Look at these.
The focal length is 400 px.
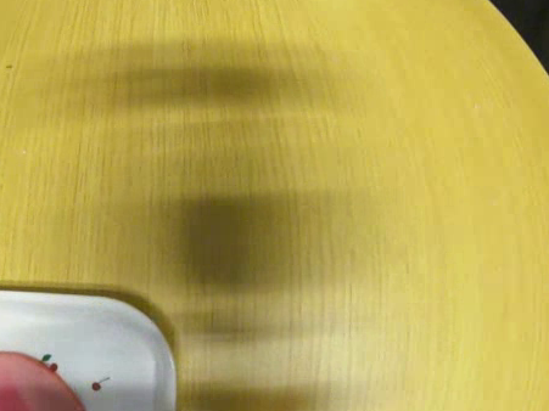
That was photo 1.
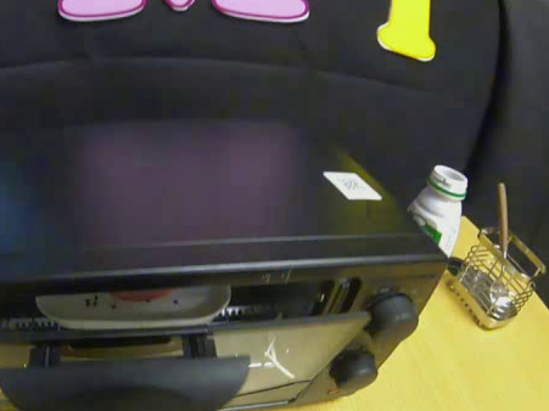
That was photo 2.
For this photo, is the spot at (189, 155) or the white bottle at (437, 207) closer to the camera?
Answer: spot at (189, 155)
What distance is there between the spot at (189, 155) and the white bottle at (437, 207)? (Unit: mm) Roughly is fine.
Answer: 256
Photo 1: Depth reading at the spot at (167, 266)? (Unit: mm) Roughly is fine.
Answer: 164
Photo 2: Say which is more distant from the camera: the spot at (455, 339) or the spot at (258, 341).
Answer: spot at (455, 339)
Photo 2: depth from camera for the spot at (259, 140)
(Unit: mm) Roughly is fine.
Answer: 337
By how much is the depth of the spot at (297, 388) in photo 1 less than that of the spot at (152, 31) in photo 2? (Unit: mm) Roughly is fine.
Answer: 381
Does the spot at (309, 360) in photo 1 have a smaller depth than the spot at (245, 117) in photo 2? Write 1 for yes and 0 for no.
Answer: 1
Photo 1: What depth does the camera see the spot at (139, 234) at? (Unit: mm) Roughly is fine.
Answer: 167
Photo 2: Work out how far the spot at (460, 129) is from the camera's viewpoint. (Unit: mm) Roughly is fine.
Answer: 913
